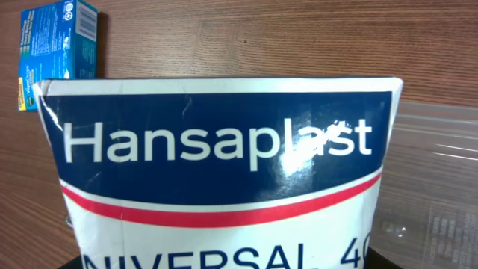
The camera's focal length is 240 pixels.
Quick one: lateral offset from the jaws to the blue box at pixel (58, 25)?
left by 183 millimeters
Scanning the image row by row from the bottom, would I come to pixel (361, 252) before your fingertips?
yes
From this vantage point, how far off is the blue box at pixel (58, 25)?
244 millimeters
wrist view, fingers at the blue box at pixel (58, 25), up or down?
up
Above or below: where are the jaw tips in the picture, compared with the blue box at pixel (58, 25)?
below
